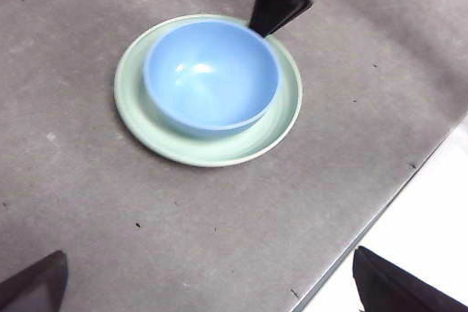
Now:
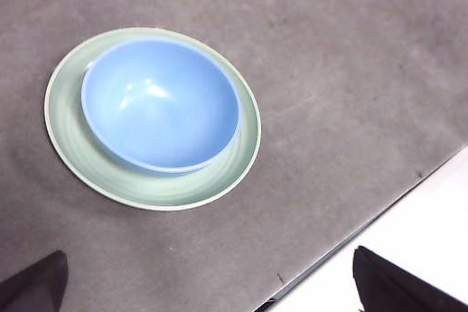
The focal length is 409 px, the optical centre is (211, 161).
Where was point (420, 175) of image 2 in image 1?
[414, 166]
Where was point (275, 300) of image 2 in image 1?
out of view
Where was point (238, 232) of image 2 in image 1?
[247, 256]
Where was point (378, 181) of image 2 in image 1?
[373, 180]
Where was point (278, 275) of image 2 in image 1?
[292, 291]
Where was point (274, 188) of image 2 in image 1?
[273, 207]
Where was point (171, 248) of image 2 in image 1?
[184, 284]
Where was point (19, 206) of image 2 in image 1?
hidden
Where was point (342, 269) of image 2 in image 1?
hidden
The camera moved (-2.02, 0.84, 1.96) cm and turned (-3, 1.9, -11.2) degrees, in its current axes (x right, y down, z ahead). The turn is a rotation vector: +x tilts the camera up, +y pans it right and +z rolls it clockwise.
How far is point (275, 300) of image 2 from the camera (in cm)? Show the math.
Same point in image 1: out of view, so can't triangulate
Depth: about 35.7 cm
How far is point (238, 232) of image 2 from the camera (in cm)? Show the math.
Same point in image 1: (247, 256)
Lens distortion: small
Without the rotation = (247, 256) rotated by (3, -1.9, 11.2) degrees = (216, 237)
Disparity in x = 216 - 238 = -22 px
Pixels from centre = 216 - 211 = 5 px
Depth = (focal length * move right - pixels from centre * move ahead) / disparity = (409 * (-2.02) - 5 * 1.96) / (-22) = (-826.18 - 9.8) / (-22) = -835.98 / (-22) = 38.0 cm
